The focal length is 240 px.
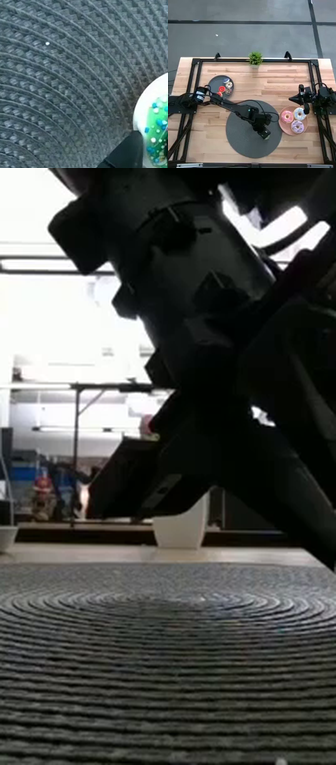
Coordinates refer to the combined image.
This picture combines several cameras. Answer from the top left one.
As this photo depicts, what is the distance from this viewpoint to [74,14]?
0.322 ft

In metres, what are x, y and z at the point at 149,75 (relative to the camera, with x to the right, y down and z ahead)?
(0.033, -0.004, 0.118)

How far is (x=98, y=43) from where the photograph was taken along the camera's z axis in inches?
4.09

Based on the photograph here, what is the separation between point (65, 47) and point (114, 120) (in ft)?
0.135

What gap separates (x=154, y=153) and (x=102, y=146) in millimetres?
27

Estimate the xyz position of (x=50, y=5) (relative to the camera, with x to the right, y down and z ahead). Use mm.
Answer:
(-11, -28, 94)

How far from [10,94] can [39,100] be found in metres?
0.011

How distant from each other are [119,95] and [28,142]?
1.73 inches

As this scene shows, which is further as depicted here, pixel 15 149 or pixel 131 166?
pixel 15 149

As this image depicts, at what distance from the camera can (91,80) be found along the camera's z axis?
10.6 centimetres

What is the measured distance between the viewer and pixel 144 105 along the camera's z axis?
9.9cm

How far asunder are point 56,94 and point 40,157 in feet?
0.090

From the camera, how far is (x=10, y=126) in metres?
0.096

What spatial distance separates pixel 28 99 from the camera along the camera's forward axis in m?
0.097

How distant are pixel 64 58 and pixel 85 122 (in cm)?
2.9

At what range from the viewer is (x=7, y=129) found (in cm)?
9.6

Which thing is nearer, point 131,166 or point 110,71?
point 131,166

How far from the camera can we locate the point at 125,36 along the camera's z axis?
10.9 centimetres

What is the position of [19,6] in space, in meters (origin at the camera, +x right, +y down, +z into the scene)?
(-0.021, -0.026, 0.091)

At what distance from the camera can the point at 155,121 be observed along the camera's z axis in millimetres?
95
